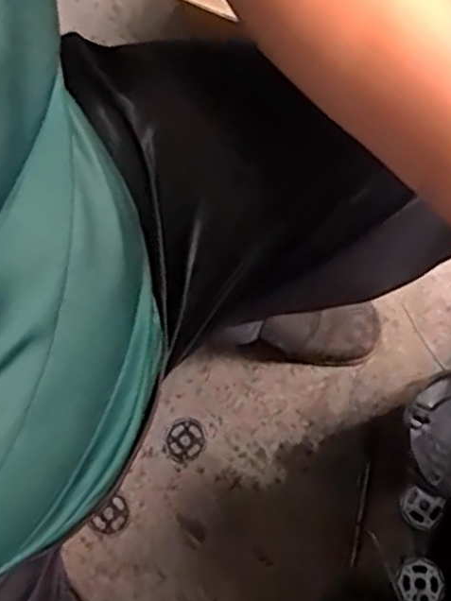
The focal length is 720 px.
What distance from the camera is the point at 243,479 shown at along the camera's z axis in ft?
2.712

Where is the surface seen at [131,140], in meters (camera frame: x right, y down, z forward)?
(-0.060, -0.104, 0.466)

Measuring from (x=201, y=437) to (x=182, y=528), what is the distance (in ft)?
0.335

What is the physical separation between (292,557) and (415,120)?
0.603 metres

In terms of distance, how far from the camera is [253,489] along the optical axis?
2.704 ft

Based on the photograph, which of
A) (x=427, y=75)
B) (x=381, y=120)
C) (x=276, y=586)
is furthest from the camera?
(x=276, y=586)

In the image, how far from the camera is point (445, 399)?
27.11 inches

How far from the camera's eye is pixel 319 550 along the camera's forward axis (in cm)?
79.4

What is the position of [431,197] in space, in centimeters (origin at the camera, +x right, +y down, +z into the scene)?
(9.7, -4.8, 32.9)

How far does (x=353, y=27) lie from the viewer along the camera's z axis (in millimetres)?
338

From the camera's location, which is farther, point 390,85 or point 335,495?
point 335,495

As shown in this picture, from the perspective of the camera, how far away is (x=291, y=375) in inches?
33.42

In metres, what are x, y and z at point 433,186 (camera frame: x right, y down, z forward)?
(0.096, -0.053, 0.324)

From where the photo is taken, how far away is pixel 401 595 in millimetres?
772

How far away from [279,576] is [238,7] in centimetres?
61.9

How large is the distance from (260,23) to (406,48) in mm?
106

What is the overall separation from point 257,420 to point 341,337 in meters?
0.140

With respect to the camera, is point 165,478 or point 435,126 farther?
point 165,478

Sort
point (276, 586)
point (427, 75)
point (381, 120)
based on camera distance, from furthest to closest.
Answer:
1. point (276, 586)
2. point (381, 120)
3. point (427, 75)

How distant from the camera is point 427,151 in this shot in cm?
31.9

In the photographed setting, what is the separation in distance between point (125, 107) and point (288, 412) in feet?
1.548

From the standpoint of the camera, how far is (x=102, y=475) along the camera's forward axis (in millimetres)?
445
